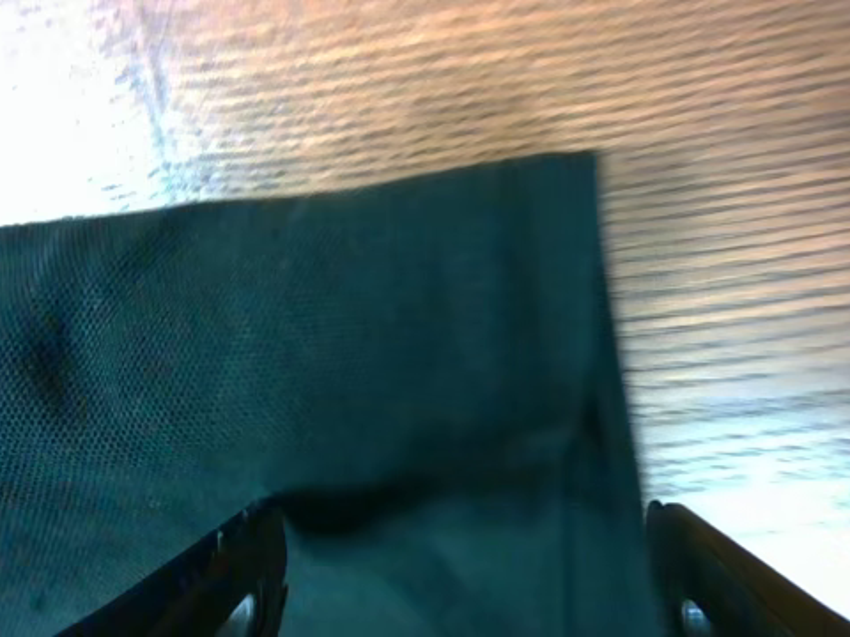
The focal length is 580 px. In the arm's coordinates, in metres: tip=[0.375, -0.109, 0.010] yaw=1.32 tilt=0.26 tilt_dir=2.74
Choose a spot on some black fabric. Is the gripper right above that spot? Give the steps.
Black fabric: at (335, 351)
Spot straight below the gripper: (473, 471)
Offset right in the picture ~ -0.027 m
Offset up in the picture ~ 0.025 m
Picture right, in the arm's axes = (cos(yaw), sin(yaw)) = (cos(1.32), sin(1.32)) = (0.248, 0.969)
Picture up, in the arm's axes = (-sin(yaw), cos(yaw)) = (-0.969, 0.248)
Move = offset right * picture right + offset up * picture up = -0.027 * (0.248, 0.969) + 0.025 * (-0.969, 0.248) = (-0.031, -0.020) m
Target = tip + move = (0.375, -0.109) + (-0.031, -0.020) = (0.344, -0.129) m
Length of the move = sqrt((-0.031)**2 + (-0.020)**2) = 0.037 m
Lined up (within 0.02 m)? 0.037 >= 0.02, so no
